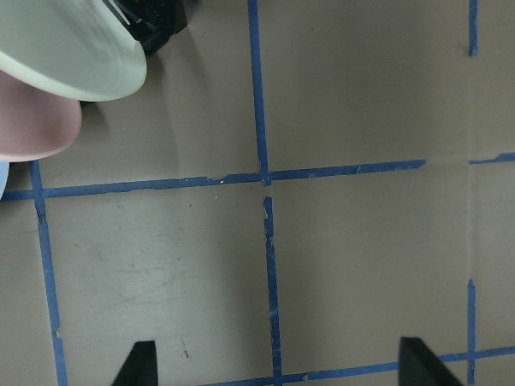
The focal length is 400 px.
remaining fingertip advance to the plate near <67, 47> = 13 cm
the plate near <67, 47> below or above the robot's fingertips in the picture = above
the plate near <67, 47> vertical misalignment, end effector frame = up 16 cm
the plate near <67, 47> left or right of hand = left
